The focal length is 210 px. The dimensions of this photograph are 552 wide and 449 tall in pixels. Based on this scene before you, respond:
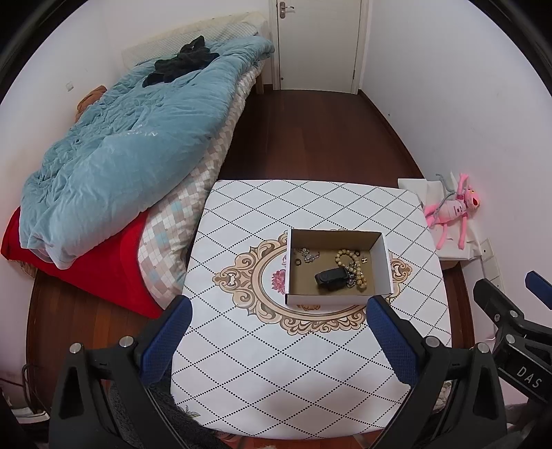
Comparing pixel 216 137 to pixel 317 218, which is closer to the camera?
pixel 317 218

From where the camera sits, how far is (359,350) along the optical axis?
31.5 centimetres

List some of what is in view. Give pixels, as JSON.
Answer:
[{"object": "dark ring", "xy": [297, 263]}]

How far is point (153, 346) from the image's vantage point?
65 millimetres

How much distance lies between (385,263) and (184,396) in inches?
17.19

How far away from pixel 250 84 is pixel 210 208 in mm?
1007

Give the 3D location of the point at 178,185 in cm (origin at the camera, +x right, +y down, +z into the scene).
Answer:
(-25.8, -12.8, 50.1)

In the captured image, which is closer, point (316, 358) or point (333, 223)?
point (316, 358)

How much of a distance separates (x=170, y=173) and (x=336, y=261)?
0.419m

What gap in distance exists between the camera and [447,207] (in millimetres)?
697

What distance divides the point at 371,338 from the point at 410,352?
0.322 meters

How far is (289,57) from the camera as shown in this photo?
155.1 cm

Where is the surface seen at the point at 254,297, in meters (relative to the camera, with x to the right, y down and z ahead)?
(-0.043, 0.115, 0.376)

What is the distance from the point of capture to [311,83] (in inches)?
71.27

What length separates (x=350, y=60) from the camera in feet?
4.978

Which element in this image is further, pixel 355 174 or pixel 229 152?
pixel 229 152

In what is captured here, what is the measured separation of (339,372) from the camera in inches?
11.70

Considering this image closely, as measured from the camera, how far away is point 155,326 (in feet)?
0.249
